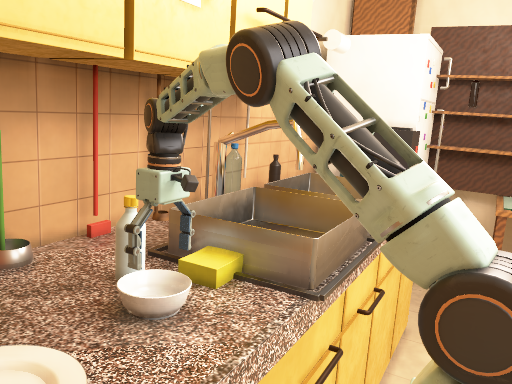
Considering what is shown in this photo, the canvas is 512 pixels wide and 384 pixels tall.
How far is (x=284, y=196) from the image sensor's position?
1612mm

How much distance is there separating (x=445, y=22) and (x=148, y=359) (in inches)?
137.04

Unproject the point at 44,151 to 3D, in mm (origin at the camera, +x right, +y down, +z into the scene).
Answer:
(-588, -113, 1250)

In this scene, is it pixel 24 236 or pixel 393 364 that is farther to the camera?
pixel 393 364

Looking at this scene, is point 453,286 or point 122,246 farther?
point 122,246

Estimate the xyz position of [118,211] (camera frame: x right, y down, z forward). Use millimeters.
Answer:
(-469, 67, 1534)

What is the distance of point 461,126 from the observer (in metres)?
3.292

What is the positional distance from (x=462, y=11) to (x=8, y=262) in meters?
3.453

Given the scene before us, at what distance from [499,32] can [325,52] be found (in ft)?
3.902

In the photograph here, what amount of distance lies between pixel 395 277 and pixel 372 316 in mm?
467

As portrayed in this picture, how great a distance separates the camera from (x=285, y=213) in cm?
161.9

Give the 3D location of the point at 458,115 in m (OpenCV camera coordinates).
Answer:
(1.483, -0.560, 3.292)

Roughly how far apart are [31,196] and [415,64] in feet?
7.525

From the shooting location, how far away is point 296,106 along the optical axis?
50.5 cm

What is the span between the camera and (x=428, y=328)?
411 millimetres

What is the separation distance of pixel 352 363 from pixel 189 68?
1352 millimetres

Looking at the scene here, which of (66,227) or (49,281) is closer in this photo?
(49,281)

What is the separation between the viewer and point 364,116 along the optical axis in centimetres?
50.3

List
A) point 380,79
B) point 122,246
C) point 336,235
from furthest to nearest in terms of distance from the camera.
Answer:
point 380,79 > point 336,235 > point 122,246

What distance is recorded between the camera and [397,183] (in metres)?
0.429

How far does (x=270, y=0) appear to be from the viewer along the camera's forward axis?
159.9 cm

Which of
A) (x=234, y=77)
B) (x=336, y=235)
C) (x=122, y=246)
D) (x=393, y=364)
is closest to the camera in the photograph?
(x=234, y=77)

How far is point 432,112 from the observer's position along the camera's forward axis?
126.96 inches
